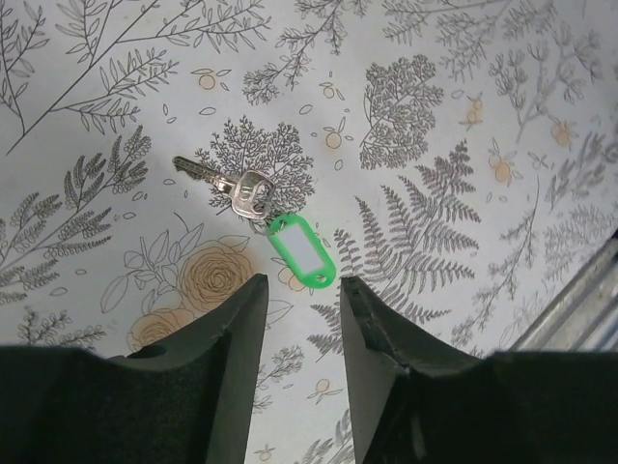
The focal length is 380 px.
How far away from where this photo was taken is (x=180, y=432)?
58 mm

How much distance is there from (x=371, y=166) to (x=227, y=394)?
16.6cm

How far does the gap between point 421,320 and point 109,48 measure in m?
0.227

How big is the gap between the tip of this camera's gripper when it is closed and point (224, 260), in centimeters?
6.5

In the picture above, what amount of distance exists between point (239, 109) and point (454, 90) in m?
0.133

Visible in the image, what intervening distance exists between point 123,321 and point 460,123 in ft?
0.735

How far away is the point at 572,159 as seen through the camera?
0.879ft

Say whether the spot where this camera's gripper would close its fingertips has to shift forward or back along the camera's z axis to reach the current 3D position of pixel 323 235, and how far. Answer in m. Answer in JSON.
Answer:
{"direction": "forward", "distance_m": 0.065}

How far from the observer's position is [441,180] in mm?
235

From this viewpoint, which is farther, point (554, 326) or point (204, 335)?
point (554, 326)

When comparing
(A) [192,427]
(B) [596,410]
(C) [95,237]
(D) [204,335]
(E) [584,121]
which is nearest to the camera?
(B) [596,410]

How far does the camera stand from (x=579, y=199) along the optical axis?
27.5 centimetres

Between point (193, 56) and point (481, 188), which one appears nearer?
point (193, 56)

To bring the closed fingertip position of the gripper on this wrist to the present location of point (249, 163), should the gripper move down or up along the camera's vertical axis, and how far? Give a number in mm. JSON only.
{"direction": "up", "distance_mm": 57}

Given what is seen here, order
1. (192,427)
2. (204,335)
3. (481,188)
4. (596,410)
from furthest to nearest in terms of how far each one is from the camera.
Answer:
(481,188) → (204,335) → (192,427) → (596,410)

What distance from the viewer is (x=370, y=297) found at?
116 millimetres

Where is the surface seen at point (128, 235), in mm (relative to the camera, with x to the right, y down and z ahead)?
(-89, -1, 182)

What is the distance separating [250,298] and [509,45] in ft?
0.786

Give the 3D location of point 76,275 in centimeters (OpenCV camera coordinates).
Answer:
(-11.1, 1.9, 17.7)

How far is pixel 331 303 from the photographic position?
22.1 centimetres

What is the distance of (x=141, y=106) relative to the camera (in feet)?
0.581

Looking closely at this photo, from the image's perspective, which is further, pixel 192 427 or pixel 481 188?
pixel 481 188

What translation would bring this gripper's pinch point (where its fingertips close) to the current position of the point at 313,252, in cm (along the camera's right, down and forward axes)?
(0.5, -1.0, 6.1)

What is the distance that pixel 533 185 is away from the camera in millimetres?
259

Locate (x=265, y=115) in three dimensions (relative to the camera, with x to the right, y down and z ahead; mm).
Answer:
(-24, -63, 196)

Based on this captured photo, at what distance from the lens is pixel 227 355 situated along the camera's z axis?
0.256 ft

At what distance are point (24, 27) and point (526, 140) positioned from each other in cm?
28.6
